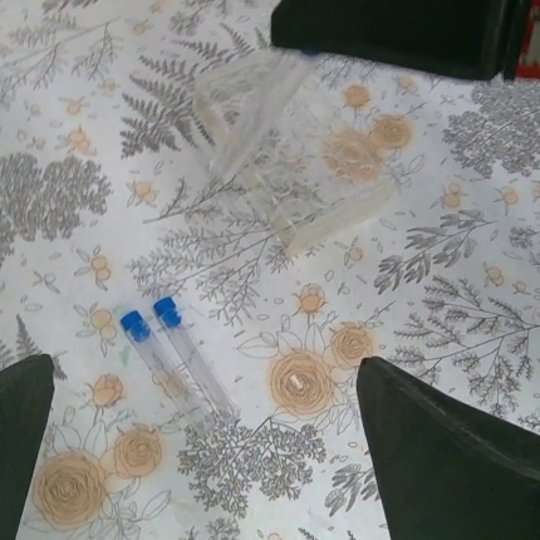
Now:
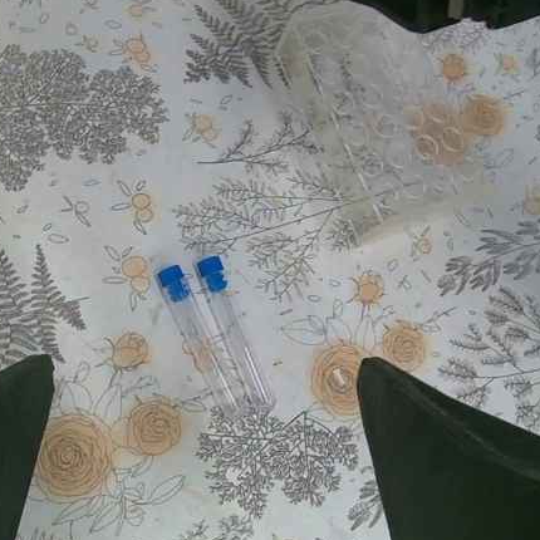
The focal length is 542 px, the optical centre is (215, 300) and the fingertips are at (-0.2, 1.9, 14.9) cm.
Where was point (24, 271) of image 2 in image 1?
[9, 339]
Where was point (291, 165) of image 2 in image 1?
[225, 207]
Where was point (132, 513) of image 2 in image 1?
[129, 530]
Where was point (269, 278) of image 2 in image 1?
[219, 307]
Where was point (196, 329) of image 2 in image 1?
[161, 362]
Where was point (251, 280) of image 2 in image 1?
[204, 312]
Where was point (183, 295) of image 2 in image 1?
[145, 335]
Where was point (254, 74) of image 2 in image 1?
[180, 139]
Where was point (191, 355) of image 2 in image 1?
[160, 385]
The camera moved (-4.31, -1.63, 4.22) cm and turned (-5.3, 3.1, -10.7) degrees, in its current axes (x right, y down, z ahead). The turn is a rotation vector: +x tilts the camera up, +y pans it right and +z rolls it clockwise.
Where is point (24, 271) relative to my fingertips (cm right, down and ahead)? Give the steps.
In image 1: (9, 339)
Lens distortion: small
With the camera's turn undone = (9, 339) rotated by (5.3, -3.1, 10.7) degrees = (-24, 247)
Shift in x = -24 - 24 = -48 px
Pixels from centre = -24 - 215 = -239 px
Depth = (focal length · move right - pixels from centre · move ahead) / shift = (542 · (-4.31) - (-239) · 4.22) / (-48) = (-2336.02 - (-1008.58)) / (-48) = -1327.44 / (-48) = 27.7 cm
Right of the camera = (x - centre x) · depth / focal length = (24 - 215) · 27.7 / 542 = -9.8 cm
Down from the camera = (y - centre y) · depth / focal length = (271 - 300) · 27.7 / 542 = -1.5 cm
From the fingertips = (right, down, depth) - fingertips = (-9.8, -1.5, 27.7) - (-0.2, 1.9, 14.9) = (-9.6, -3.4, 12.8) cm
If I closed now, would that point be between the fingertips? no
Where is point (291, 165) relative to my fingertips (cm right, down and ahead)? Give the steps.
In image 1: (225, 207)
Lens distortion: small
With the camera's turn undone = (225, 207) rotated by (5.3, -3.1, 10.7) degrees = (218, 156)
Shift in x = 218 - 291 = -73 px
Pixels from centre = 218 - 215 = 3 px
Depth = (focal length · move right - pixels from centre · move ahead) / shift = (542 · (-4.31) - 3 · 4.22) / (-73) = (-2336.02 - 12.66) / (-73) = -2348.68 / (-73) = 32.2 cm
Right of the camera = (x - centre x) · depth / focal length = (291 - 215) · 32.2 / 542 = 4.5 cm
Down from the camera = (y - centre y) · depth / focal length = (165 - 300) · 32.2 / 542 = -8.0 cm
From the fingertips = (right, down, depth) - fingertips = (4.5, -8.0, 32.2) - (-0.2, 1.9, 14.9) = (4.7, -9.9, 17.3) cm
If I closed now, would that point be between the fingertips? no
